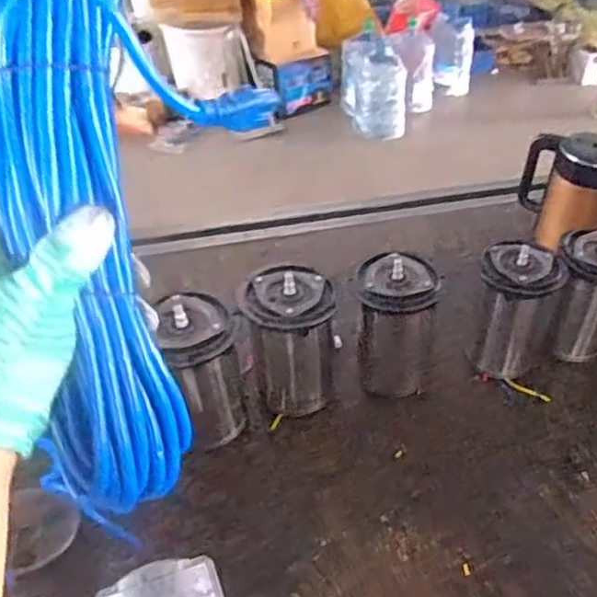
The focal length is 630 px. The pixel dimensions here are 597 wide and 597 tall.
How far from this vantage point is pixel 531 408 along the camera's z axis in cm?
97.7

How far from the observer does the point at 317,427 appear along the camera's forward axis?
100.7 cm

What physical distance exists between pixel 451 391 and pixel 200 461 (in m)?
0.41

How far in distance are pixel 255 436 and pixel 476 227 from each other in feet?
2.71

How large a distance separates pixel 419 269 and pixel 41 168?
66.4cm

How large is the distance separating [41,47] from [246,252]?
974 millimetres

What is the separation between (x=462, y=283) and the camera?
1436 mm

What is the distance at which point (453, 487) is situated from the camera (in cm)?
89.7

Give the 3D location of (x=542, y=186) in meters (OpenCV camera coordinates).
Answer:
(0.525, -0.237, 1.293)

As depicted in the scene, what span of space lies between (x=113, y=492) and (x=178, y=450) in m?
0.04

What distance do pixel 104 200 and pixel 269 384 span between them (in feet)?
2.10

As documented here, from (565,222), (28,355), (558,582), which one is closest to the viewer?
(28,355)

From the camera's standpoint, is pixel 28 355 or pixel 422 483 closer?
pixel 28 355

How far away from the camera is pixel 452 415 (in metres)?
1.00

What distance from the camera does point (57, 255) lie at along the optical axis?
33.7 cm

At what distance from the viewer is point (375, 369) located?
1.00 meters

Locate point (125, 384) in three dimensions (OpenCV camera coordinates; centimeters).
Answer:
(-9.3, 5.1, 38.0)

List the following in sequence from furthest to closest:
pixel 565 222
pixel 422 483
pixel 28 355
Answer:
pixel 565 222 → pixel 422 483 → pixel 28 355

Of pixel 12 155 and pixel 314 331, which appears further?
pixel 314 331

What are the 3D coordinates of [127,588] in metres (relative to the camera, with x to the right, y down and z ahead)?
(-0.168, 0.300, 0.669)

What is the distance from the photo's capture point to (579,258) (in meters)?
0.96

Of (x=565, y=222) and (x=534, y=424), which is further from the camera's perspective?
(x=565, y=222)

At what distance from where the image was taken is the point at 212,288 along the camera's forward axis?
4.227 feet
